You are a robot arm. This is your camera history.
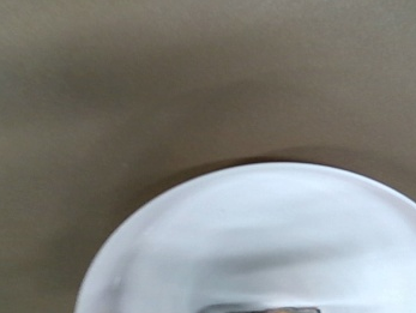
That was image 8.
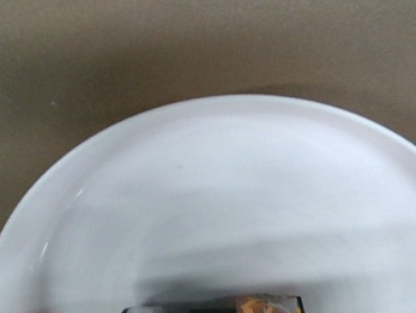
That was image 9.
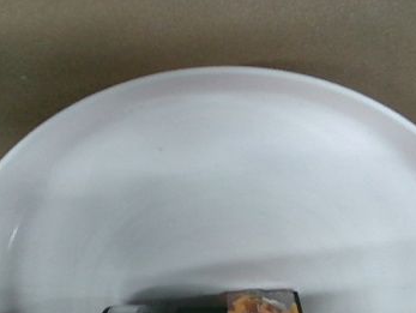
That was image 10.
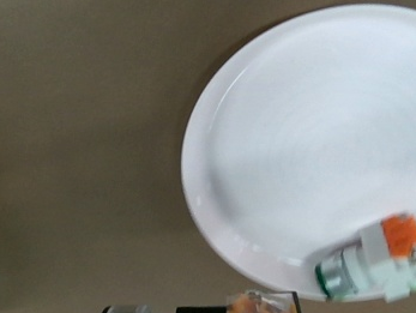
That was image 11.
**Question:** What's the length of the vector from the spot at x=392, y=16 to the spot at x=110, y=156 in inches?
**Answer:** 7.0 in

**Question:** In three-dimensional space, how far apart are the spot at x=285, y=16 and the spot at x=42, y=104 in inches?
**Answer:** 5.9 in

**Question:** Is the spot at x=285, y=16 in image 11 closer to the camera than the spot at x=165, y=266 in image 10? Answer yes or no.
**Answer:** no

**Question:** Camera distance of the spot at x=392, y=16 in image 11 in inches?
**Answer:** 8.5 in

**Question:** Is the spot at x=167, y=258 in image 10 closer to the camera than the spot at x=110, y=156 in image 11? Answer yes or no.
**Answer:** yes

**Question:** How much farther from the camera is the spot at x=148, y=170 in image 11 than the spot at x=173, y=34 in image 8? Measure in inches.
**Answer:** 4.1 in

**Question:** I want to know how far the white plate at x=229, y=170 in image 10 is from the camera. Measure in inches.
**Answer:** 5.8 in

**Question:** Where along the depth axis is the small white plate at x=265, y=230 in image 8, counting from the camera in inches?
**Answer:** 8.1 in

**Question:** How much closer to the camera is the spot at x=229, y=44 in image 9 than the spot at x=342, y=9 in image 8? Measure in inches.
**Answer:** 1.1 in

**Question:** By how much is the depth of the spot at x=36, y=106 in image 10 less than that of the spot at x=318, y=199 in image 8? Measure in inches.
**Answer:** 1.8 in

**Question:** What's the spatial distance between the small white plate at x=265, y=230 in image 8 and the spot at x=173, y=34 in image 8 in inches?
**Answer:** 3.6 in

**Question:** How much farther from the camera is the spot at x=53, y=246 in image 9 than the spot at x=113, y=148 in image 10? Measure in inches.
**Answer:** 0.9 in

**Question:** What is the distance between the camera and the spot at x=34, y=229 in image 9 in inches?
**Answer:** 6.3 in

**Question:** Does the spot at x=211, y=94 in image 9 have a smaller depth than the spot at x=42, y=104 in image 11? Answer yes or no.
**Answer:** yes

